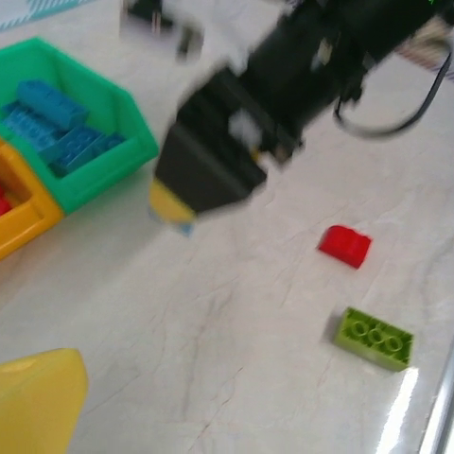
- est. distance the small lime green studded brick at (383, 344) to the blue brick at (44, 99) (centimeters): 41.5
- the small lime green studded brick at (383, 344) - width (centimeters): 3.7
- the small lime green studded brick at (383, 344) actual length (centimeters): 6.6
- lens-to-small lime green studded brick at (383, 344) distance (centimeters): 32.5
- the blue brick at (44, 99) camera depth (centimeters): 38.5
